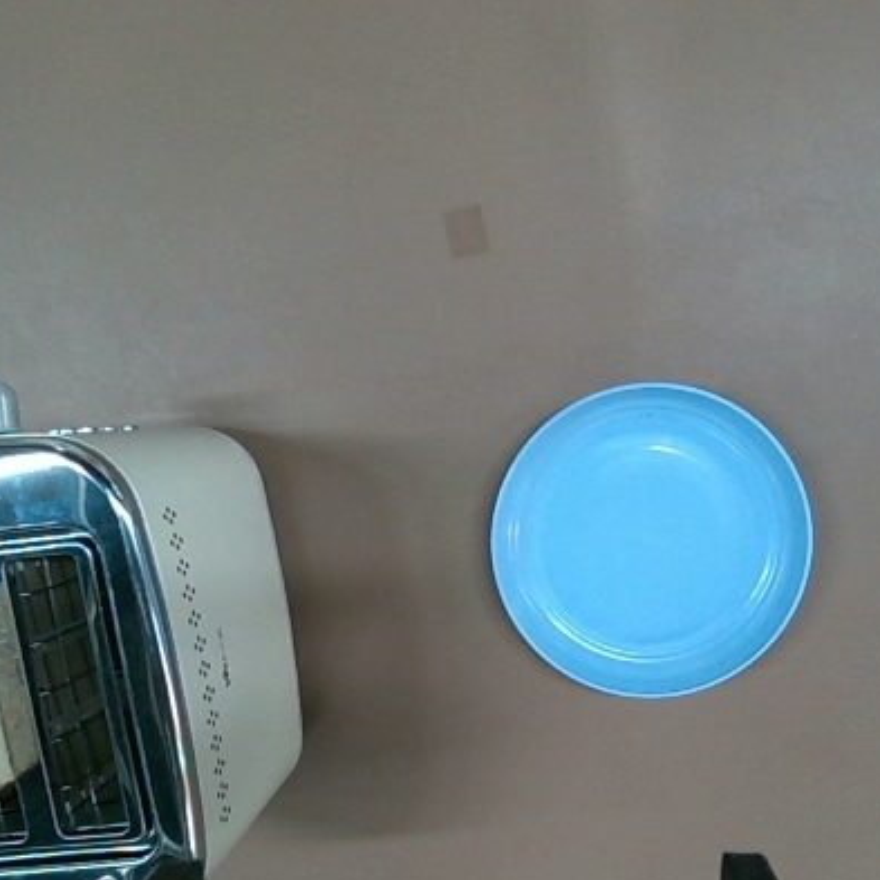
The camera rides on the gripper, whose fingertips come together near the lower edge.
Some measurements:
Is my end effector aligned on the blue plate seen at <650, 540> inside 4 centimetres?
nope

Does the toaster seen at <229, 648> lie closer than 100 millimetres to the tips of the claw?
nope

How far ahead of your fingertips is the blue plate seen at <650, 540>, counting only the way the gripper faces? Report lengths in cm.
39.6

